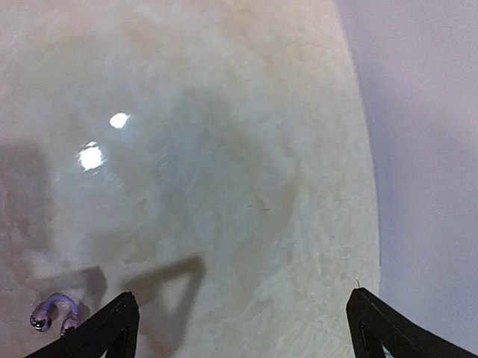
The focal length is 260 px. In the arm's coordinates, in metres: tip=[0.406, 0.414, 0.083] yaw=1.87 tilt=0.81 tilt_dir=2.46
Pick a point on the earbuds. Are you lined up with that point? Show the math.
Earbuds: at (39, 318)
Spot straight below the gripper: (165, 263)
Error right in the picture ≈ -0.083 m
Error up in the picture ≈ -0.018 m
Picture right, in the arm's axes = (cos(yaw), sin(yaw)) = (cos(1.87), sin(1.87)) = (-0.295, 0.956)
Picture up, in the arm's axes = (-sin(yaw), cos(yaw)) = (-0.956, -0.295)
Move = error right * picture right + error up * picture up = -0.083 * (-0.295, 0.956) + (-0.018) * (-0.956, -0.295) = (0.042, -0.074) m
New position = tip + move = (0.406, 0.414) + (0.042, -0.074) = (0.448, 0.340) m
Distance to move = sqrt(0.042^2 + (-0.074)^2) = 0.085 m
Lined up (within 0.02 m)? 0.085 >= 0.02, so no
